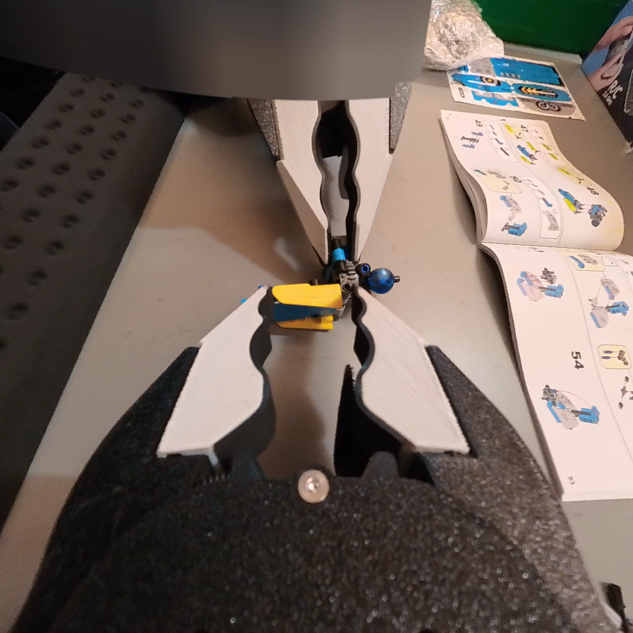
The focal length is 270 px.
- What distance separates the spot at <41, 126> from the spot at <456, 134> (centimeters)? Roughly is fine. Tell me briefly.
- Roughly 37 cm.
- What distance separates the spot at <176, 190> from the spot at <332, 345> (centimeters)? Roughly is fine. Tell me briefly.
- Roughly 18 cm.
- What distance separates the spot at <63, 382> from the spot at <350, 173> (centimeters)? Roughly is fine. Tell me briefly.
- Roughly 20 cm.
- I wonder if the spot at <63, 382> is further away from the camera than the spot at <176, 190>. Answer yes or no.
- No
